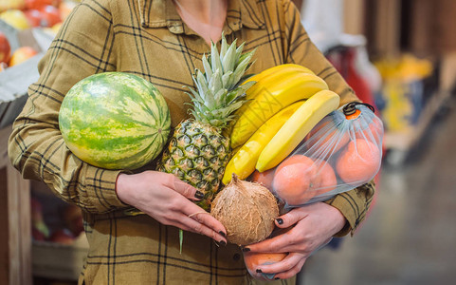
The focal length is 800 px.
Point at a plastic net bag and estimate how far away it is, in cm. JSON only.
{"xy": [329, 158], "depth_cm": 134.6}
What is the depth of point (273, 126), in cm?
136.5
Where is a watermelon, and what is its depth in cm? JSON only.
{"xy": [115, 121], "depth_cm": 129.1}
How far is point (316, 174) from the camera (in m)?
1.328
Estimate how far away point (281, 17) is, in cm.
159.6
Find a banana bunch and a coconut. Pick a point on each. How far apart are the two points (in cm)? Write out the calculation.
Banana bunch: at (277, 118), depth ≈ 137.8 cm
Coconut: at (246, 211), depth ≈ 128.7 cm
Gap in the image plane ≈ 16.2 cm
Depth gap = 137.8 − 128.7 = 9.1 cm
Total distance = √(gap in the image plane² + depth gap²) = √(16.2² + 9.1²) = 18.6 cm
